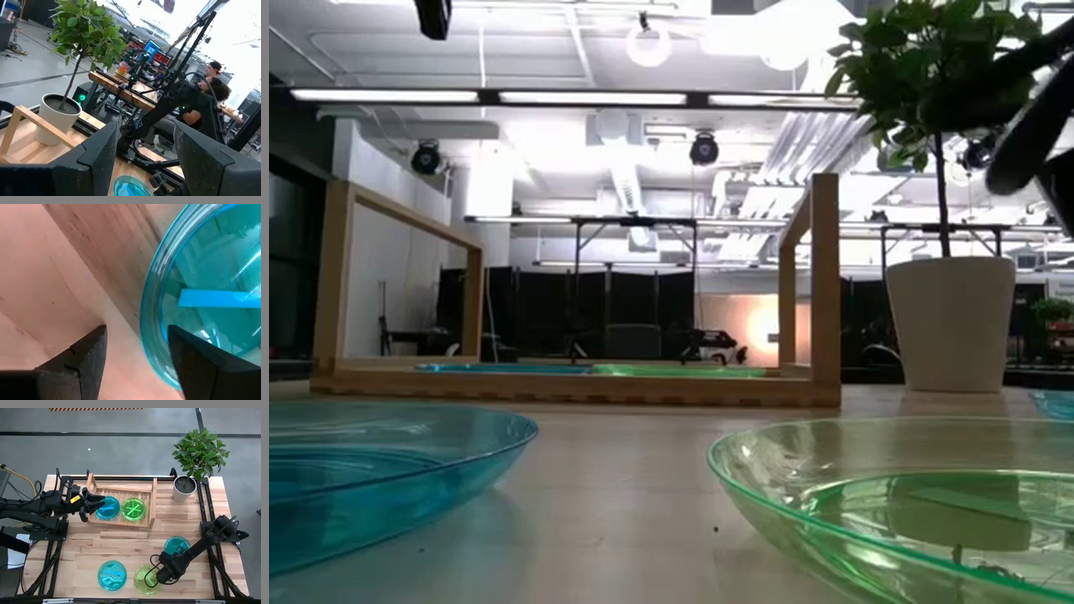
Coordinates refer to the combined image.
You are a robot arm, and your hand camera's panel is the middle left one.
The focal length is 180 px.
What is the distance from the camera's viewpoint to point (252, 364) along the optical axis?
6.3 centimetres

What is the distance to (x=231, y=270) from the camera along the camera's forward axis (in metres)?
0.117

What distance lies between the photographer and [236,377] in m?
0.053

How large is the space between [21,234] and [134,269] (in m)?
0.057

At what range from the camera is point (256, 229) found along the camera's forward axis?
0.363ft

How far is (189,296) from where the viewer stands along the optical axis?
11.6 centimetres

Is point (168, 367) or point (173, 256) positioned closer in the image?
point (173, 256)

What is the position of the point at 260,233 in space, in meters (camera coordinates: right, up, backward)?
(0.080, 0.042, -0.112)

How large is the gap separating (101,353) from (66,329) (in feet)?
0.094

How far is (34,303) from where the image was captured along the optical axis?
0.293 feet

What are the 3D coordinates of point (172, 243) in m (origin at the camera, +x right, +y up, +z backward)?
(0.023, 0.032, -0.100)

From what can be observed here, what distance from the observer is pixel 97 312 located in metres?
0.102

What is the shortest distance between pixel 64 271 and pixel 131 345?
0.210 ft

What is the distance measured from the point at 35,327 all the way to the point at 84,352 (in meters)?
0.044

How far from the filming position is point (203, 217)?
0.325 ft

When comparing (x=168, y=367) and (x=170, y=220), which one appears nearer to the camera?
(x=170, y=220)

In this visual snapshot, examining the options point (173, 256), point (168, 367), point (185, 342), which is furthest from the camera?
point (168, 367)

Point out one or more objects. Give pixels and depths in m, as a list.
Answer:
- cyan plate (200, 269): 0.111 m
